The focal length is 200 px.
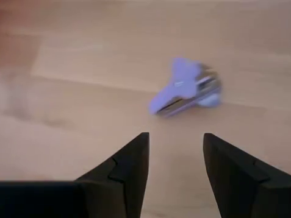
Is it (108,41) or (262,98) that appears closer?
(262,98)

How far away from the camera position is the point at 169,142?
16.2cm

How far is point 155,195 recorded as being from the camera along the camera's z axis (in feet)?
0.51

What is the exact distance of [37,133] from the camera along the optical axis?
204 mm

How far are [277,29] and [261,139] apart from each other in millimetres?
94

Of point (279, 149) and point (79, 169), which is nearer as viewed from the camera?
point (279, 149)

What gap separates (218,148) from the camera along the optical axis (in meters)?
0.08

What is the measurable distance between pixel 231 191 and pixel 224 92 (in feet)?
0.34

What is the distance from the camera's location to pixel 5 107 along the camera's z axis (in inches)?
8.85

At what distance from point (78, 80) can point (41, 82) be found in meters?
0.04

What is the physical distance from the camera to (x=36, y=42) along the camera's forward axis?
0.23 m

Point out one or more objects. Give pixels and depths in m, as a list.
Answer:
- lavender staple remover [186, 89]: 0.143 m

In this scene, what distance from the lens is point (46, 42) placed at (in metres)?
0.23

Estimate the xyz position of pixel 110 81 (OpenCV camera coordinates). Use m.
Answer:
(-0.033, -0.027, 0.193)

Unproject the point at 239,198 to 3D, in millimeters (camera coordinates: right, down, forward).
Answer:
(33, 31, 66)

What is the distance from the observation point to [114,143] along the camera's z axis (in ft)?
0.58

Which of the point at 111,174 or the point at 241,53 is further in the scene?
the point at 241,53
